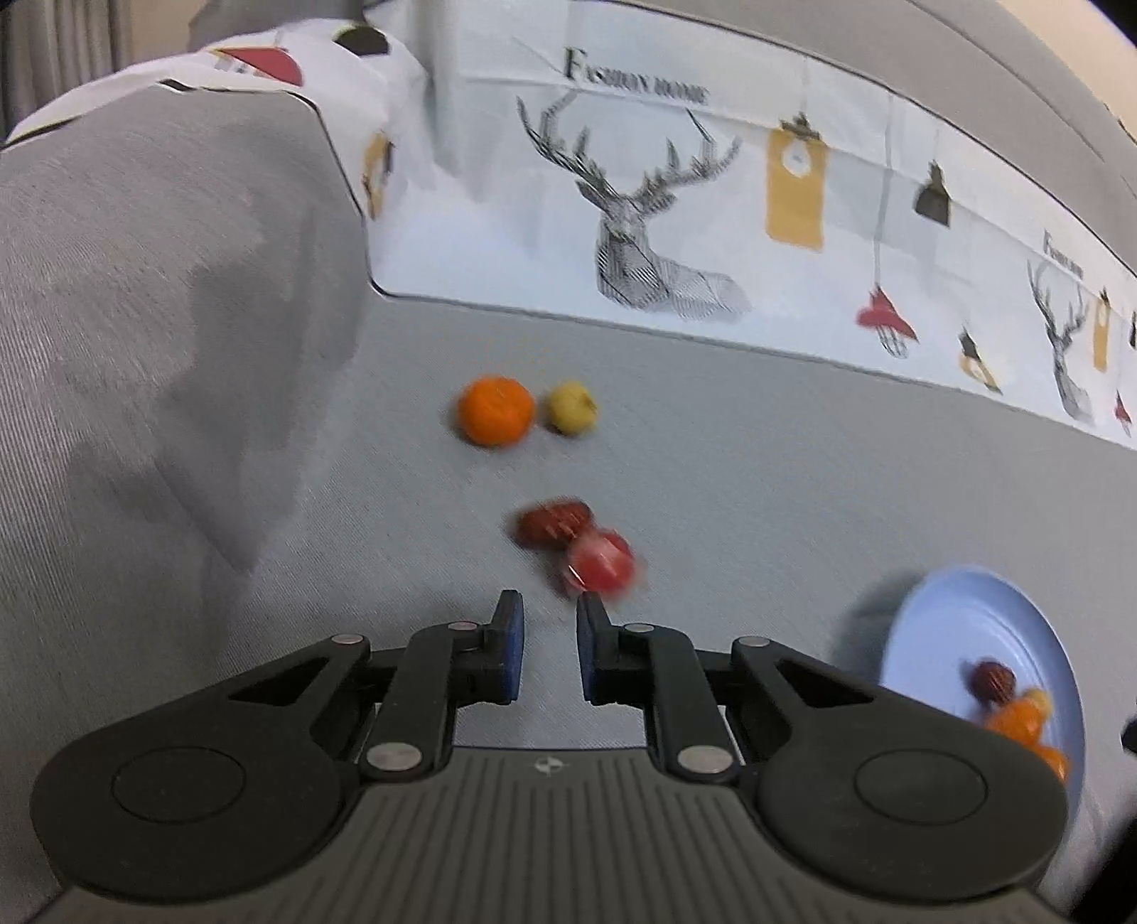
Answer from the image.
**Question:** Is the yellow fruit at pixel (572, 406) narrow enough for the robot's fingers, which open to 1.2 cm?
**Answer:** No.

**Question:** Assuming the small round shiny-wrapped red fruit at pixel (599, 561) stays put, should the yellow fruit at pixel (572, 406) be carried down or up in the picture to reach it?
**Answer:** Down.

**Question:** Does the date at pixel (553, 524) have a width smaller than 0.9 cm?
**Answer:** No.

